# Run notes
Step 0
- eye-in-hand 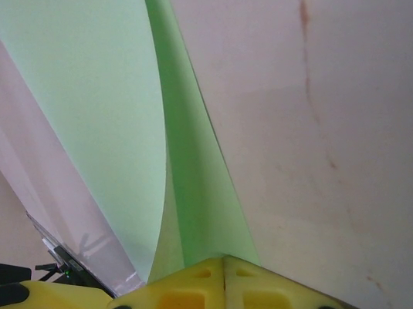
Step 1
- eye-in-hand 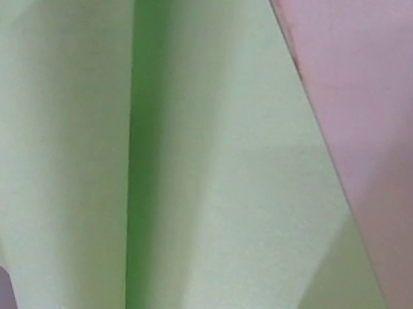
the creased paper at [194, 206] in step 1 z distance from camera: 0.09 meters
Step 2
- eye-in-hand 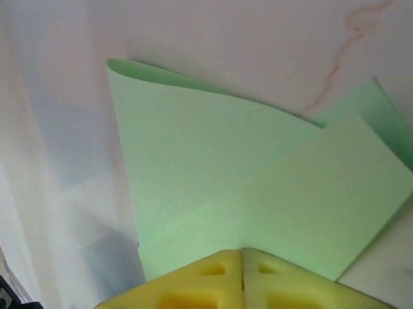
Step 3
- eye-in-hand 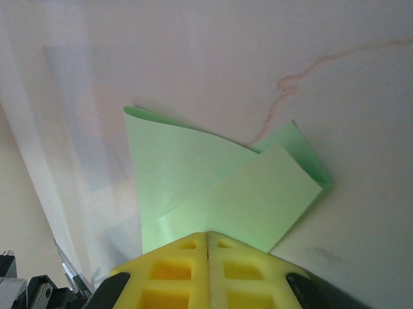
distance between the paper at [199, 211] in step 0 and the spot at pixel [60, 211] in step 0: 0.25 meters
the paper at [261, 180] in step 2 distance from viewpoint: 0.08 meters
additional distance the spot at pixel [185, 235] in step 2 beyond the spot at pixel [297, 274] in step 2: 0.04 meters
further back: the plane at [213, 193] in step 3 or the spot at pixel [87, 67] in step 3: the spot at pixel [87, 67] in step 3
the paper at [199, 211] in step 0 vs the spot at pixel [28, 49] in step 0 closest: the paper at [199, 211] in step 0
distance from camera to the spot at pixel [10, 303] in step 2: 0.18 meters
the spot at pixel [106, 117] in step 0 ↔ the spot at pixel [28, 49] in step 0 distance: 0.06 meters
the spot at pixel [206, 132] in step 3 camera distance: 0.08 meters
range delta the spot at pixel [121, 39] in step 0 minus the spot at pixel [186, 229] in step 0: -0.02 meters
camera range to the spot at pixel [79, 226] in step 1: 0.09 meters
